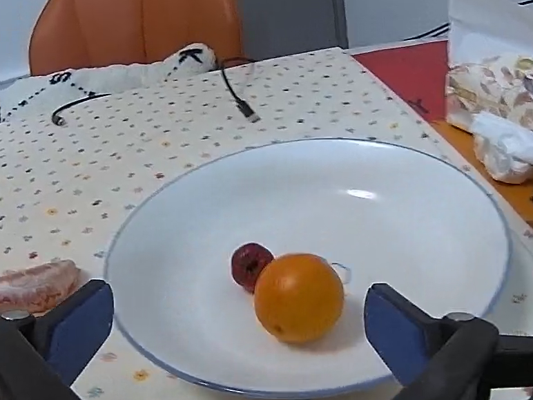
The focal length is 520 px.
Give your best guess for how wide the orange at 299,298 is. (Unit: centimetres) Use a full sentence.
The physical width of the orange at 299,298 comes out to 4.2 cm.
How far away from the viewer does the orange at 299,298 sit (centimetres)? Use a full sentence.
Relative to the camera, the orange at 299,298 sits at a depth of 22.1 cm.
